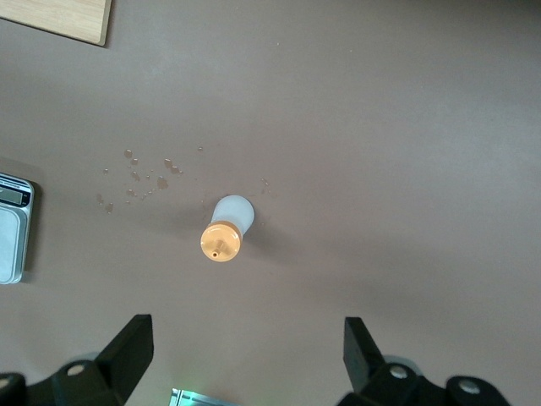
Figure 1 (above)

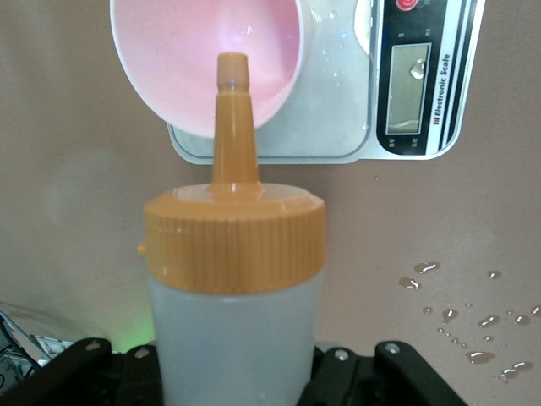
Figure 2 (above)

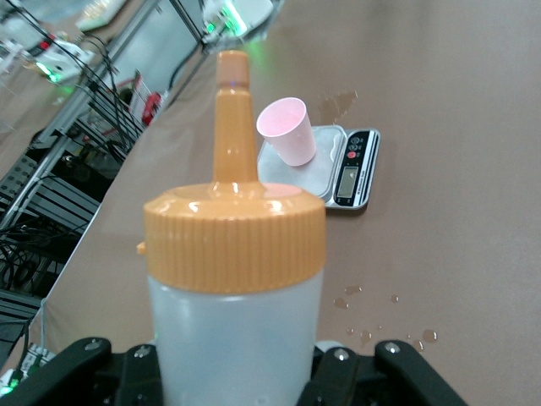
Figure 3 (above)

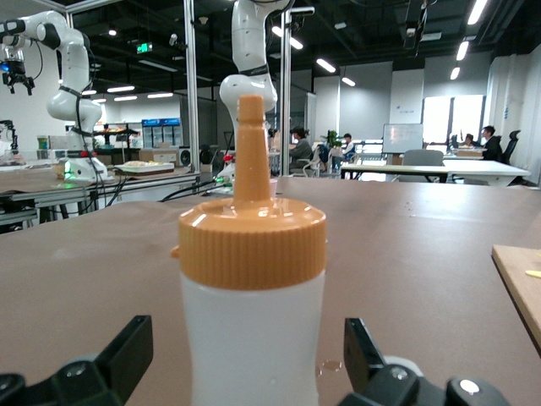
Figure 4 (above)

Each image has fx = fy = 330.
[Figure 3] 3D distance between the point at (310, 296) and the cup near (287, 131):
37 cm
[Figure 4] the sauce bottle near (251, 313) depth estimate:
11 cm
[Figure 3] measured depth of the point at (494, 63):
51 cm
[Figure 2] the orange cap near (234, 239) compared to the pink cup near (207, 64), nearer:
the orange cap
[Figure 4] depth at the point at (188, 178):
203 cm
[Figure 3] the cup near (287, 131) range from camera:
46 cm
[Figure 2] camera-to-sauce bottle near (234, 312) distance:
8 cm
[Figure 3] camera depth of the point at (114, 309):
58 cm
